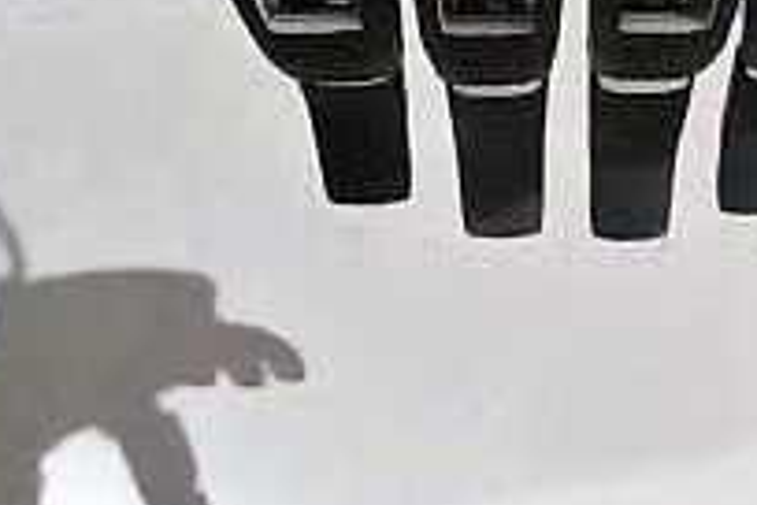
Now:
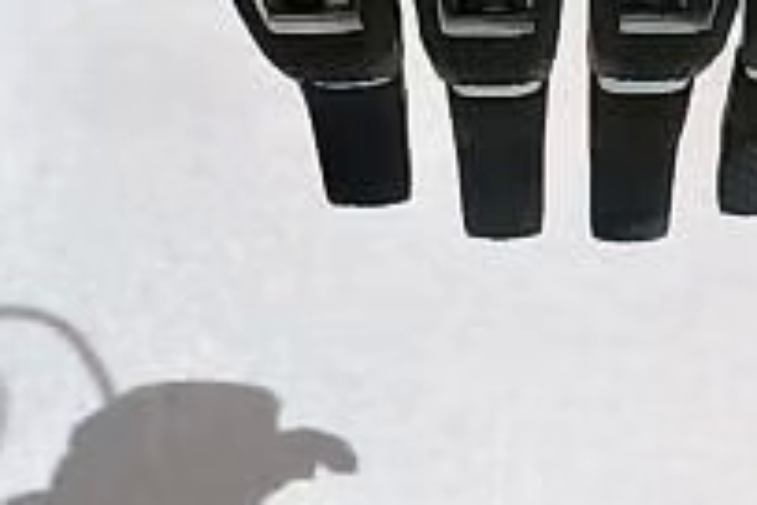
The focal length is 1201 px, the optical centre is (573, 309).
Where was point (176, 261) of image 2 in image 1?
[188, 115]
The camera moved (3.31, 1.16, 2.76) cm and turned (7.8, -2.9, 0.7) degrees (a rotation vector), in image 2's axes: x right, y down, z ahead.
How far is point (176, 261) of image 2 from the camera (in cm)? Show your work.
Same point in image 1: (188, 115)
Lens distortion: small
Without the rotation = (188, 115) rotated by (-7.8, 2.9, -0.7) degrees = (257, 286)
Shift in x = 257 - 176 = 81 px
Pixels from centre = 257 - 573 = -316 px
Depth = (focal length × move right - pixels from centre × move ahead) / shift = (1201 × 3.31 - (-316) × 2.76) / 81 = (3975.31 - (-872.16)) / 81 = 4847.47 / 81 = 59.8 cm
